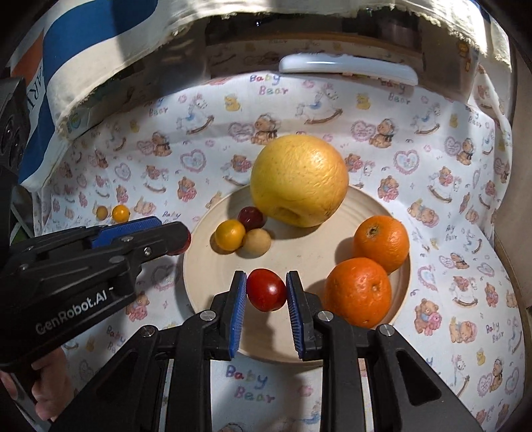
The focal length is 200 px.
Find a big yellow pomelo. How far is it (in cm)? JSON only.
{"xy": [300, 177], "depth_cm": 14.9}
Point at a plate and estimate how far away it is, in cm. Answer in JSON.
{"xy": [309, 251], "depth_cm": 18.3}
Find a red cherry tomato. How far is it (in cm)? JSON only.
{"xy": [265, 287], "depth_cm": 11.2}
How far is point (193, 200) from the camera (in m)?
0.26
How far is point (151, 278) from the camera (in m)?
0.18
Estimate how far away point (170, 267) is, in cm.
19.2
